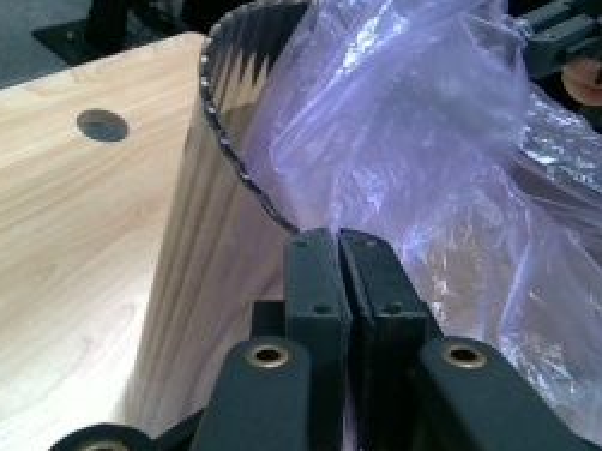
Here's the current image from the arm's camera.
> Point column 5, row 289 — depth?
359 millimetres
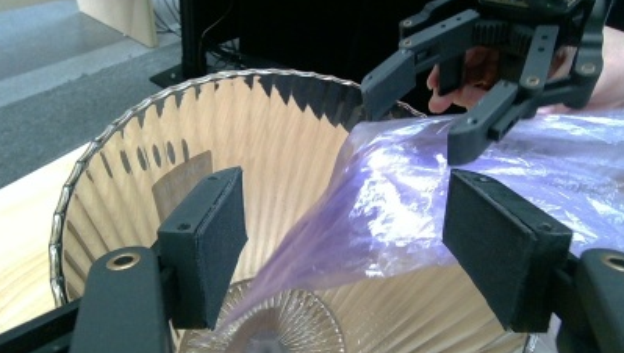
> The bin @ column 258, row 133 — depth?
241 millimetres
